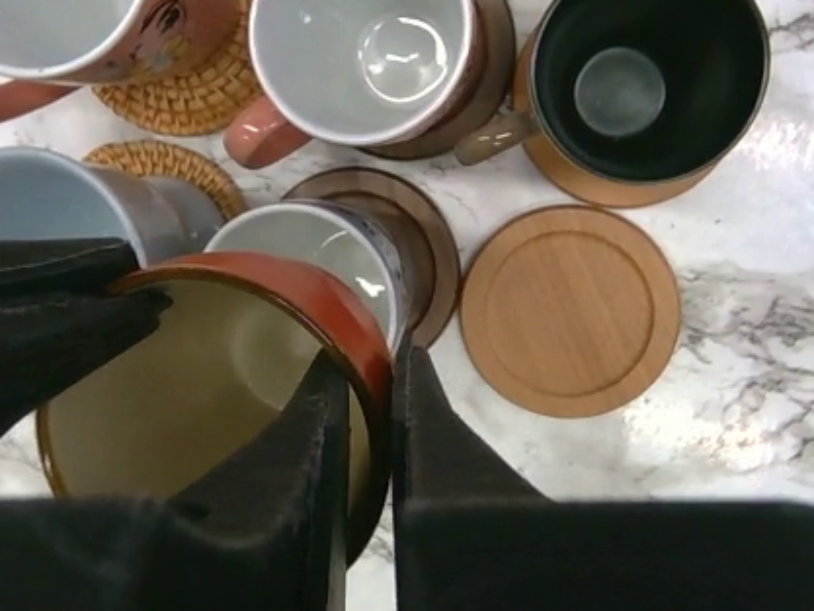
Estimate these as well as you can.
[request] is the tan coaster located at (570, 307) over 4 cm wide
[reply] yes
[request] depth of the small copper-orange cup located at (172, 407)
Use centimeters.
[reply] Around 16.3 cm.
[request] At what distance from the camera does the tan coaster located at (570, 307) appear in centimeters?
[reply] The tan coaster located at (570, 307) sits about 31.9 cm away.
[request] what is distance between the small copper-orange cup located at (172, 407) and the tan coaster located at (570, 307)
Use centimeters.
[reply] Estimated: 19.5 cm.
